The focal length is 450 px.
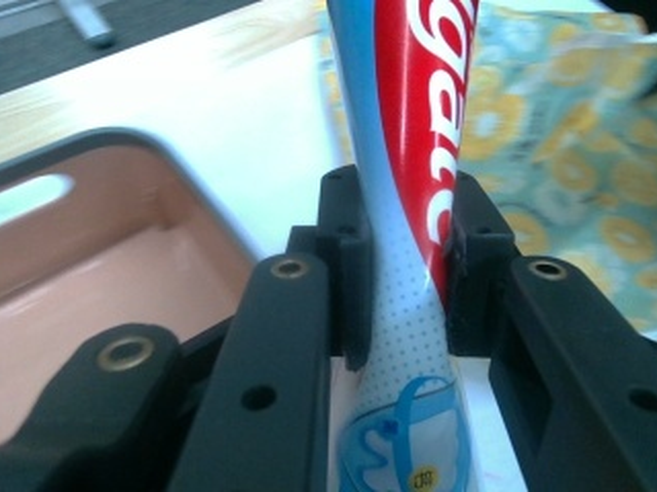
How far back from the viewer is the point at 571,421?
55 millimetres

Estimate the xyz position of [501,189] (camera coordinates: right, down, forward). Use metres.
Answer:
(0.143, -0.046, 0.355)

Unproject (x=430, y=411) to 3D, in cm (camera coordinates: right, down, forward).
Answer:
(2.0, 3.2, 8.5)

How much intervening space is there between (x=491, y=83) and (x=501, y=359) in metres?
0.394

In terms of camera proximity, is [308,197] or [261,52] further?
[261,52]

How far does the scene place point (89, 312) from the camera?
0.958 feet

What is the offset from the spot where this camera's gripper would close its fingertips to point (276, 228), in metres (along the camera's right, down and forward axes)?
(-0.051, -0.008, 0.228)

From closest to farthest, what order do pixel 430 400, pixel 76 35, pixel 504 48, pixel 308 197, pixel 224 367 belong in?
pixel 224 367 < pixel 430 400 < pixel 308 197 < pixel 504 48 < pixel 76 35

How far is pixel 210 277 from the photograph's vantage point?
0.308 m

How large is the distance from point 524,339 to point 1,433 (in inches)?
11.59

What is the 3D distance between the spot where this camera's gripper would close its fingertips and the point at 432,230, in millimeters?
19

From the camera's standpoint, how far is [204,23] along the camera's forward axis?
46.5 cm

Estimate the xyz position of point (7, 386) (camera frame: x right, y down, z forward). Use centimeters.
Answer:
(-18.3, 8.0, 26.8)

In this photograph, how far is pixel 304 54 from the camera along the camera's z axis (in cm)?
43.4

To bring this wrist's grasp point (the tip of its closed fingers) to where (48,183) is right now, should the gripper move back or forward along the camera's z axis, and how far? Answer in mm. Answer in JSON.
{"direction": "forward", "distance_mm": 150}

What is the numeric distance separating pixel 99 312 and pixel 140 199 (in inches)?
2.99

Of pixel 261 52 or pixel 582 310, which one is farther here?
pixel 261 52

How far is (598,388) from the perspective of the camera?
0.052m

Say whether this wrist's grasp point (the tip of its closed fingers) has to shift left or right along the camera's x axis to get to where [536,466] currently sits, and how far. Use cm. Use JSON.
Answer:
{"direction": "right", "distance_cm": 1.9}

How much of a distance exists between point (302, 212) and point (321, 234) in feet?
0.844

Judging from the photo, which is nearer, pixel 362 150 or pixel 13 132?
pixel 362 150

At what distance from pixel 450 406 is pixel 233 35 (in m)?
0.461

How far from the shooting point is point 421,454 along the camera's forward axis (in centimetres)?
8.5

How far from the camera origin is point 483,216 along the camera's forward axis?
0.090 metres

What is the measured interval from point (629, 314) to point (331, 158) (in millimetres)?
261

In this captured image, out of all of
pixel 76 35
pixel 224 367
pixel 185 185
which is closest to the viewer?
pixel 224 367

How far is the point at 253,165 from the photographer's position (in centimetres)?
36.3
